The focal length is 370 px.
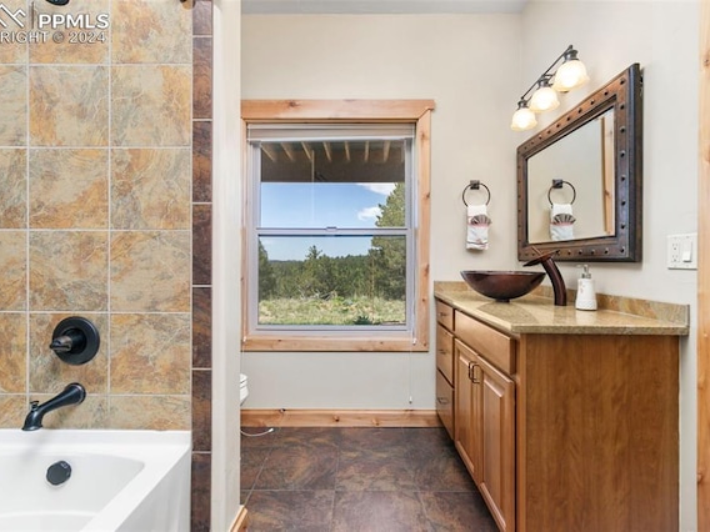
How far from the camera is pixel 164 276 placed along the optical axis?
3.93 ft

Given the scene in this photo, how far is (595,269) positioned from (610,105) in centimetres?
74

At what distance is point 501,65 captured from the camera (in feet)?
8.53

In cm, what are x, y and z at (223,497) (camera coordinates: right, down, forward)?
(-44, 77, 122)

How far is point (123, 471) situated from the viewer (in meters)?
1.15

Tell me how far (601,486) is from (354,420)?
1574 millimetres

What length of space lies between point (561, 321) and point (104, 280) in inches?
62.3

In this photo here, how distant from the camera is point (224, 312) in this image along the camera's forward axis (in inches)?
47.9

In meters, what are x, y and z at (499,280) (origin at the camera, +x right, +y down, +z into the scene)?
(0.75, 0.07, 1.92)

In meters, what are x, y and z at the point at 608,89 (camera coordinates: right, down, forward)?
(1.11, -0.78, 1.64)

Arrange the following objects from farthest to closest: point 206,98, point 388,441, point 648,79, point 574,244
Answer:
point 388,441 → point 574,244 → point 648,79 → point 206,98

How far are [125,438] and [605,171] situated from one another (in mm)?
2174

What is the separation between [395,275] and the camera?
2.74 m

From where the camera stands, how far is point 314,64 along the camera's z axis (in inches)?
102

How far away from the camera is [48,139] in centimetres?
120

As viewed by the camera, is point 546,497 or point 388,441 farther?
point 388,441

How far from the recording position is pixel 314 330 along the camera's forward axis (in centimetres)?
272

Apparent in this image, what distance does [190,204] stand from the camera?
1.19 m

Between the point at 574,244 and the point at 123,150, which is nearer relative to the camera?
the point at 123,150

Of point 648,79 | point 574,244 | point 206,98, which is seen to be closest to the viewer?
point 206,98

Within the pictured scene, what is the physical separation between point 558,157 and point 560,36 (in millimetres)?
703

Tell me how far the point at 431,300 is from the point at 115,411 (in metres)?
1.93

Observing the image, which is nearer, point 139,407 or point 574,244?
point 139,407
